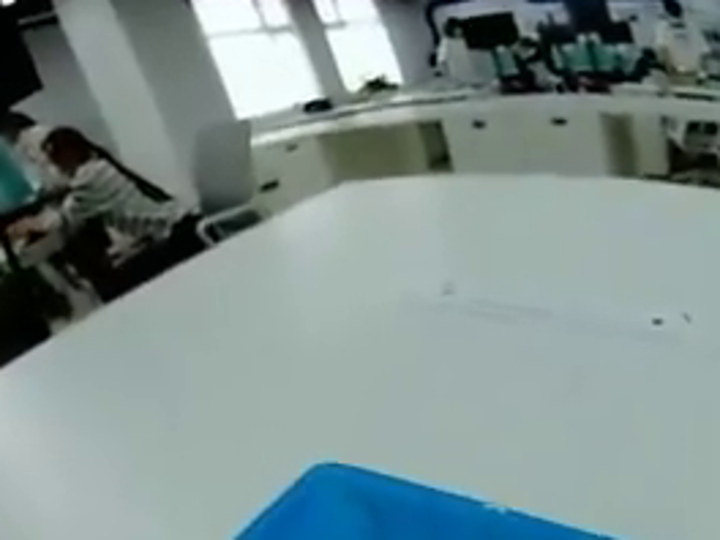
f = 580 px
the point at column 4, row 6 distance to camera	3.58 m
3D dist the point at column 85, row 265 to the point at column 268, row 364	1.93 m
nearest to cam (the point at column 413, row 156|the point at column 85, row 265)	the point at column 85, row 265
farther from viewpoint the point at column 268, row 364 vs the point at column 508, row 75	the point at column 508, row 75
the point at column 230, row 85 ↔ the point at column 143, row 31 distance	1.33 m
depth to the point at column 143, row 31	3.76 m
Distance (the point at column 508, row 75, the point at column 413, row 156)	2.15 m
